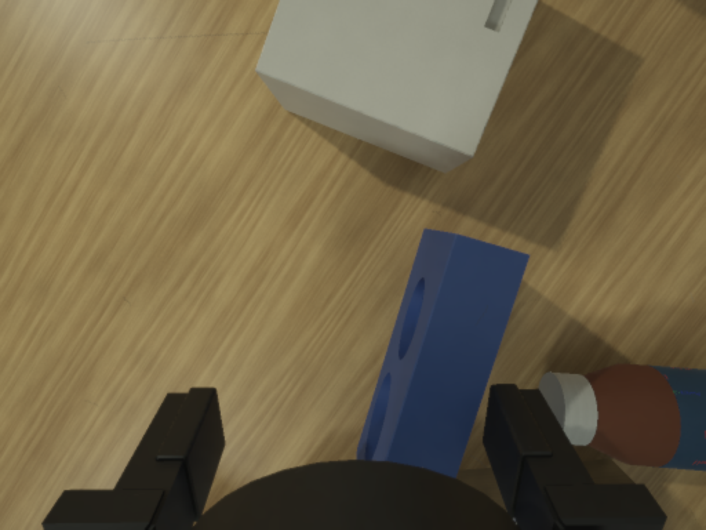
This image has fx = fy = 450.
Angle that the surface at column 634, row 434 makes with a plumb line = 68 degrees
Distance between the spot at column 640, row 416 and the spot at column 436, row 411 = 4 inches
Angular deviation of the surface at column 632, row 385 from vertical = 31 degrees
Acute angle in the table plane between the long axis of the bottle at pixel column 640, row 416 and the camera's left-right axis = 4 degrees
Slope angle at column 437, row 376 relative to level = 0 degrees
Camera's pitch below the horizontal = 84 degrees
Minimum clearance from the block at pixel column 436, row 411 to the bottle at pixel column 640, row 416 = 2 inches
